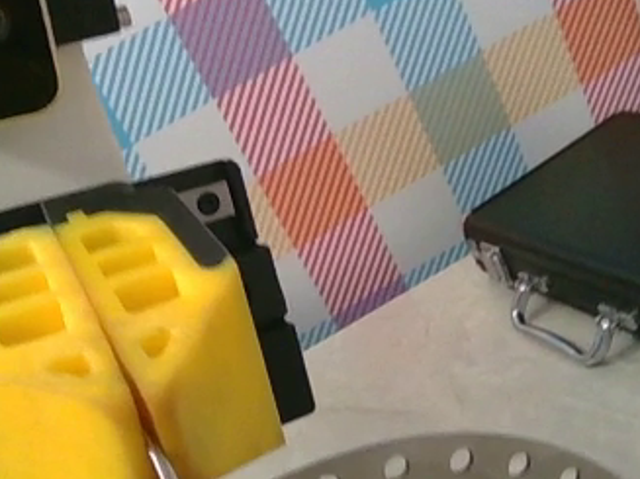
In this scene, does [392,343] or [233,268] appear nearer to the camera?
[233,268]

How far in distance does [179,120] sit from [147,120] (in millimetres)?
29

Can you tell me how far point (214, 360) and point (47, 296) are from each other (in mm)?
34

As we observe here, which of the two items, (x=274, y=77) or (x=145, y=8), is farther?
(x=274, y=77)

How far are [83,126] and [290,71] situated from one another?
22.84 inches

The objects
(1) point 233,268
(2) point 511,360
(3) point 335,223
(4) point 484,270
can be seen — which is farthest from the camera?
(3) point 335,223

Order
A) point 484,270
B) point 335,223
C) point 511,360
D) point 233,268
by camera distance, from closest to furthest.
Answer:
point 233,268 < point 511,360 < point 484,270 < point 335,223

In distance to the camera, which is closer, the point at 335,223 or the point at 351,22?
the point at 351,22

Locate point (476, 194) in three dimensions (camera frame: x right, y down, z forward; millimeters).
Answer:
(166, -48, 830)

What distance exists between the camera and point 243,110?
2.422ft

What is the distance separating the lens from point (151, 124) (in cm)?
71.9

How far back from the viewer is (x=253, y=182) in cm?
76.1

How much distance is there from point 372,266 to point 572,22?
32.6cm

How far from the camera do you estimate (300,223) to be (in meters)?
0.786

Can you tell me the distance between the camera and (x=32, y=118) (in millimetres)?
170

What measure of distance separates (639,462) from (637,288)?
112mm

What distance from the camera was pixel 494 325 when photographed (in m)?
0.653

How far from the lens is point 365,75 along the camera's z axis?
2.495ft

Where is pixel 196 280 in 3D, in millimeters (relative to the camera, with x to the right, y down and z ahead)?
(-21, 7, 127)

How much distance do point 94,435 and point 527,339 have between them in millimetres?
555

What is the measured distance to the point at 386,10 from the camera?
0.749 metres

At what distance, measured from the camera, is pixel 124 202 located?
0.163 metres

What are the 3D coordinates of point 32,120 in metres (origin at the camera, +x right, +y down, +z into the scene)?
(-0.065, -0.027, 0.170)
